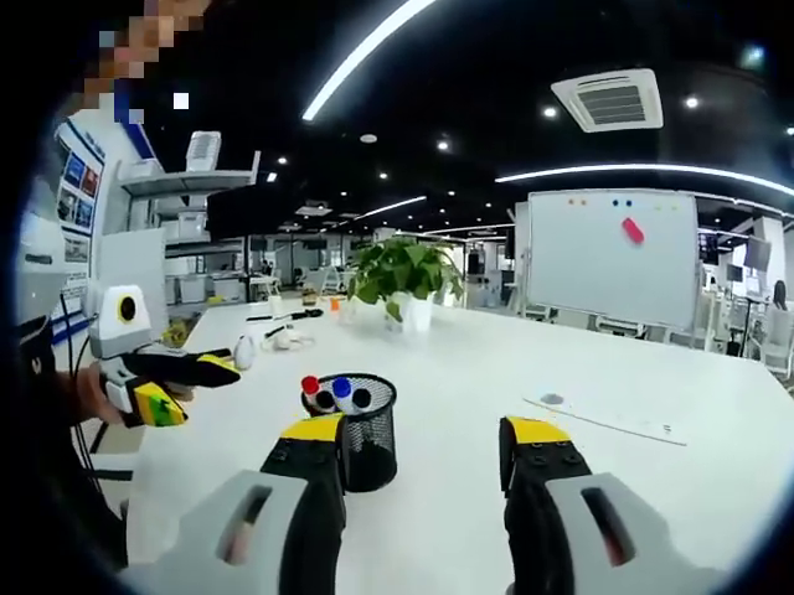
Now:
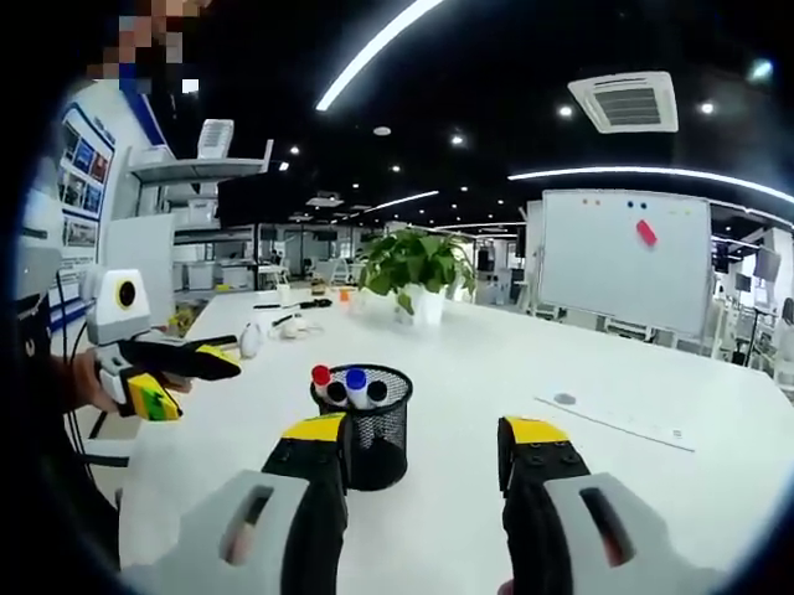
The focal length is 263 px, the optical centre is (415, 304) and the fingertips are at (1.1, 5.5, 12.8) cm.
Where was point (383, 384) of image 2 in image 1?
[367, 391]
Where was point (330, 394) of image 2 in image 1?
[319, 402]
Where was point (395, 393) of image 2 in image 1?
[379, 400]
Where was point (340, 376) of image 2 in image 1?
[328, 385]
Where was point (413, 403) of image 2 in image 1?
[398, 409]
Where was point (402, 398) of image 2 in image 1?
[386, 404]
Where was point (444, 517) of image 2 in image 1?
[435, 517]
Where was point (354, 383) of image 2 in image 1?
[340, 391]
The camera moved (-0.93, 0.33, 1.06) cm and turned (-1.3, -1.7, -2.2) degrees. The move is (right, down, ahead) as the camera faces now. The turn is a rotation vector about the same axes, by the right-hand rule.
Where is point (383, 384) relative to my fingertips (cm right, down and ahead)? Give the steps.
In image 1: (367, 391)
Lens distortion: too large to triangulate
Estimated depth: about 18.1 cm
Right of the camera: about -2.3 cm
Down from the camera: about 5.8 cm
From the fingertips = (right, down, depth) - fingertips = (-2.3, 5.8, 18.1) - (1.1, 5.5, 12.8) = (-3.4, 0.3, 5.3) cm
Would the fingertips close on that exact spot? no
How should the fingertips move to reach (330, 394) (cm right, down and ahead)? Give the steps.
In image 1: (319, 402)
Lens distortion: small
With the camera's turn undone = (319, 402) rotated by (1.3, 1.7, 2.2) degrees = (325, 391)
Disparity in x = 325 - 330 = -5 px, too small to triangulate
Estimated depth: about 17.3 cm
Right of the camera: about -6.0 cm
Down from the camera: about 6.5 cm
From the fingertips = (right, down, depth) - fingertips = (-6.0, 6.5, 17.3) - (1.1, 5.5, 12.8) = (-7.1, 1.0, 4.5) cm
Would the fingertips close on that exact spot? no
